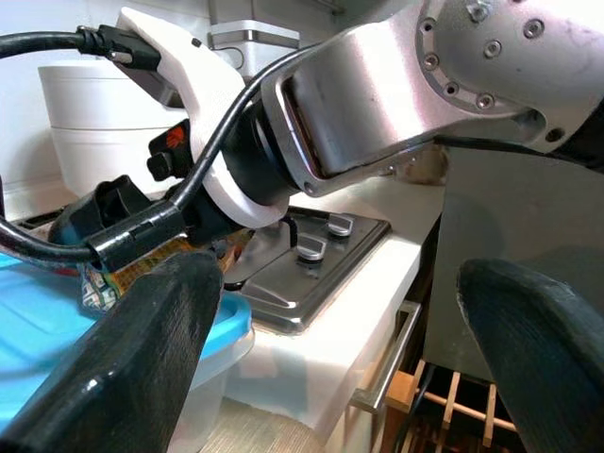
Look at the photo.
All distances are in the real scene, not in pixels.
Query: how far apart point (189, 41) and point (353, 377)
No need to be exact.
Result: 10 inches
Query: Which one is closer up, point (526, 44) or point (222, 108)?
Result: point (526, 44)
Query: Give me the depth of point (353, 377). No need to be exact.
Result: 12 inches
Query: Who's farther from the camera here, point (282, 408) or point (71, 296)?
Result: point (282, 408)
